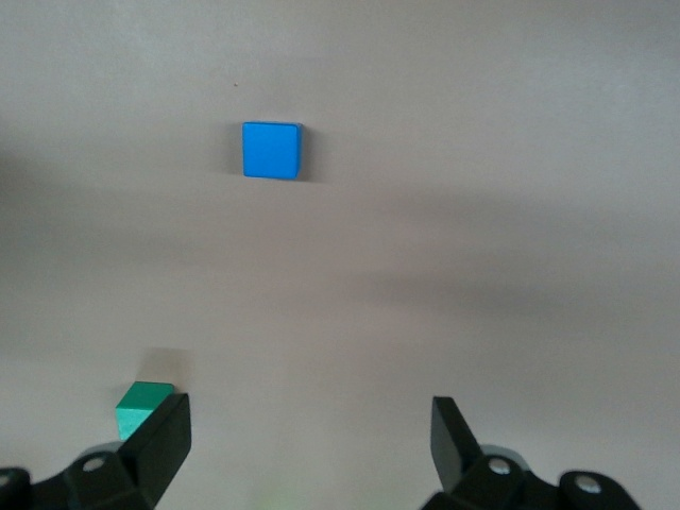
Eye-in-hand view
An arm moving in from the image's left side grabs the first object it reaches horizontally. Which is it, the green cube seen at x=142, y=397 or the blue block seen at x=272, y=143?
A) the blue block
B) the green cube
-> B
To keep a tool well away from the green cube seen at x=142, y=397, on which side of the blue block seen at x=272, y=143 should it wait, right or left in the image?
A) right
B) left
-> A
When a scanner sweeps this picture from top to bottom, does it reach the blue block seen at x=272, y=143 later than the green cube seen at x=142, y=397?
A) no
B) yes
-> A
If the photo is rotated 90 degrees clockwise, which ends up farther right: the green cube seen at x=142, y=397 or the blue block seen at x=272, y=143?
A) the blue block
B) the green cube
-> A
